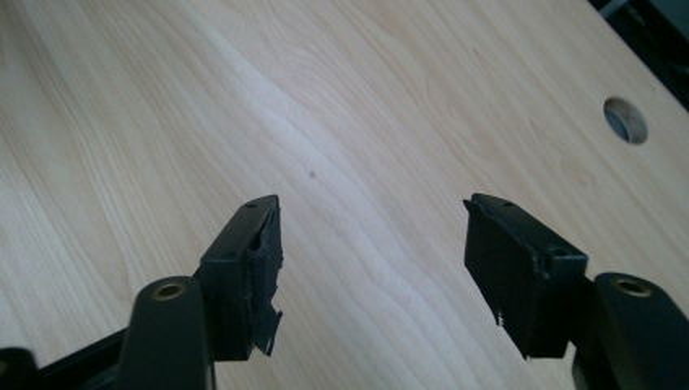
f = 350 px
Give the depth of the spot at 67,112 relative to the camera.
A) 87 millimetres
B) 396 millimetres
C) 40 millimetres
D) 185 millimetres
D) 185 millimetres
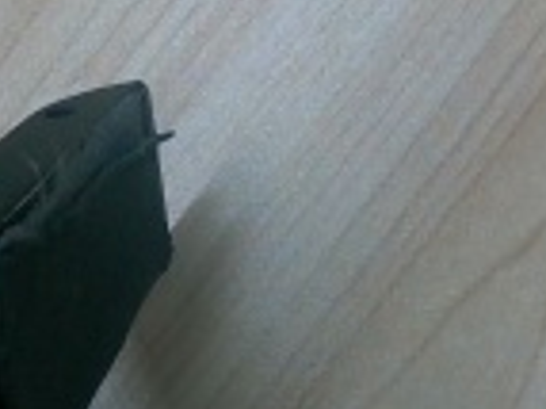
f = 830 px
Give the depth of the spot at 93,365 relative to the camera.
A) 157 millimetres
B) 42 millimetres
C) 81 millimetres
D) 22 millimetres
C) 81 millimetres
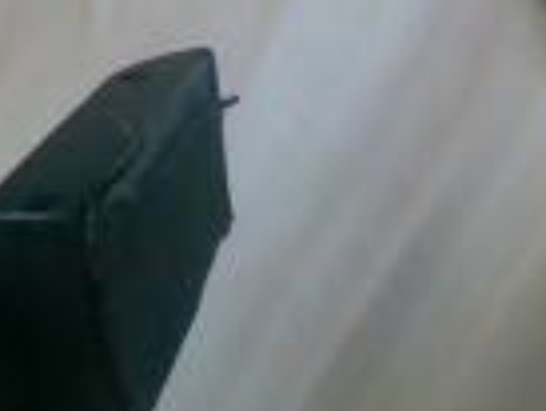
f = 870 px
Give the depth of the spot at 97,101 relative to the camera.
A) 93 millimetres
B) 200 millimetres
A) 93 millimetres
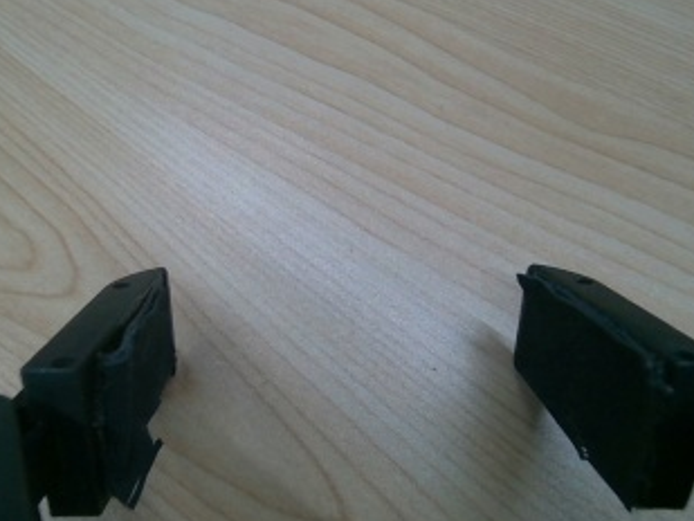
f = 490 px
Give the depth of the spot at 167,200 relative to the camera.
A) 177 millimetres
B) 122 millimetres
B) 122 millimetres
